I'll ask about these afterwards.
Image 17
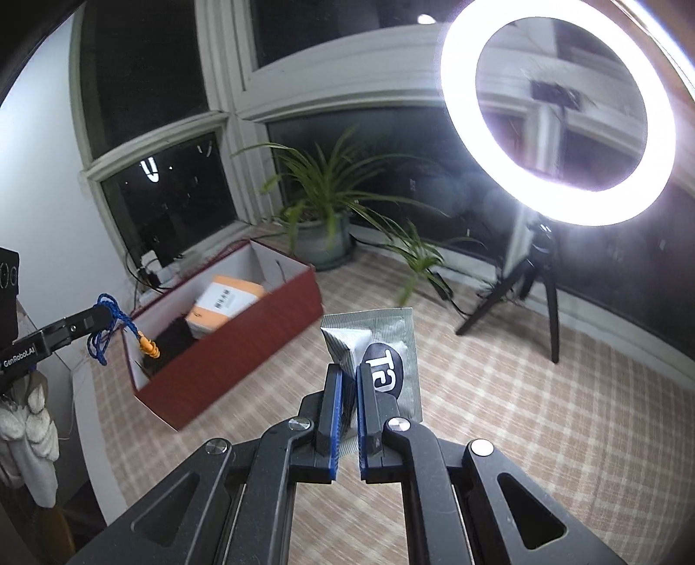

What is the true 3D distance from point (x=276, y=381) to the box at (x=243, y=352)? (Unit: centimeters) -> 6.2
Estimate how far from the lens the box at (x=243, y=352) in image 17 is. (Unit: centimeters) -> 35.3
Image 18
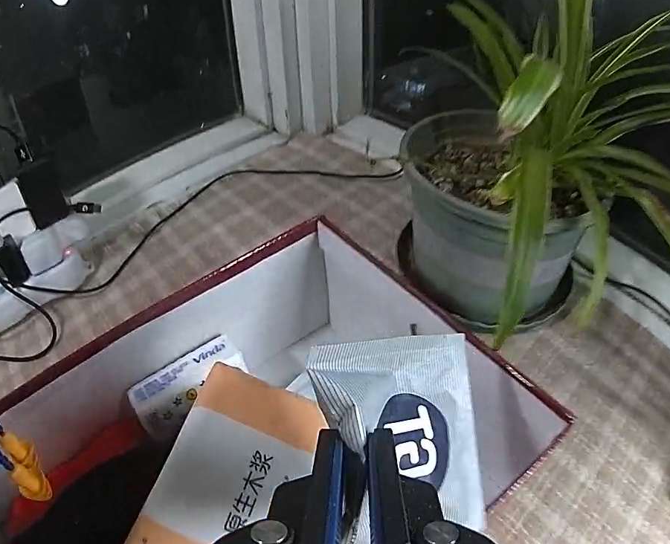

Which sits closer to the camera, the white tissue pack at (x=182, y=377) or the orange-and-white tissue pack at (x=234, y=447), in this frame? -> orange-and-white tissue pack
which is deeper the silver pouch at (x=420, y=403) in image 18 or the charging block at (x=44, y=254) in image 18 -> charging block
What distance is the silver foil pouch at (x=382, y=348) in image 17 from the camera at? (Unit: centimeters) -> 13.1
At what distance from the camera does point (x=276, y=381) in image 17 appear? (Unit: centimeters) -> 36.4
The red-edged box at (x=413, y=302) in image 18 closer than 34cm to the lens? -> Yes.
